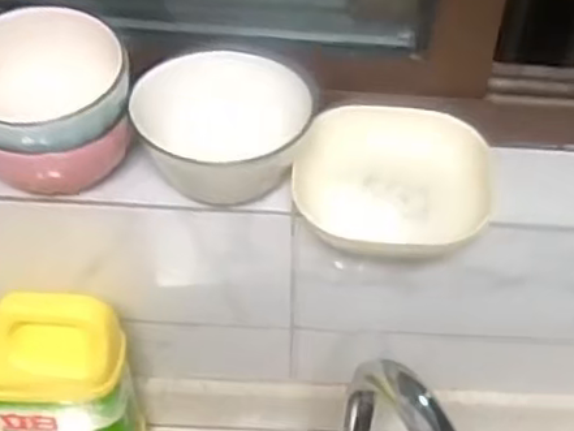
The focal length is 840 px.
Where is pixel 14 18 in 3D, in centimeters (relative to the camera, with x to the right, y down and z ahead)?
(-18.0, -12.9, 59.6)

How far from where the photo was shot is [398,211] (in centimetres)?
61.0

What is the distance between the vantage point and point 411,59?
629 mm

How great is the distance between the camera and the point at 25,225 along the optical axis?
2.122 feet

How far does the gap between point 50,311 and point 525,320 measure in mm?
385

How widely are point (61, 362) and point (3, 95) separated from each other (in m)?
0.197

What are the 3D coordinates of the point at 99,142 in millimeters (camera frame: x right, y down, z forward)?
(-124, -47, 586)

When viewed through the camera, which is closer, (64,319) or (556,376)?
(64,319)

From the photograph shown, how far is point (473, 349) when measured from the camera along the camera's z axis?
730 millimetres

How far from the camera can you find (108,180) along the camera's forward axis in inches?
23.95

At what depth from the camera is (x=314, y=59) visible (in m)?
0.623

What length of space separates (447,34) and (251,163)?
0.168 m

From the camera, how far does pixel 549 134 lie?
2.285 ft

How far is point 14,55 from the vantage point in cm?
58.5

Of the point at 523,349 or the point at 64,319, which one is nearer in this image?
the point at 64,319

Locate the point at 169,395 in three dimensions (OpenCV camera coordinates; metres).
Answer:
(-0.105, 0.165, 0.762)

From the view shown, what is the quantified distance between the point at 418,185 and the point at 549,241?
0.110m

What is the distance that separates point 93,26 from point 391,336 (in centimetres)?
33.9

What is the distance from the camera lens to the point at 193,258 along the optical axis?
0.659 metres

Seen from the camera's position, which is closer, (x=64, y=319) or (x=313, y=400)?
(x=64, y=319)
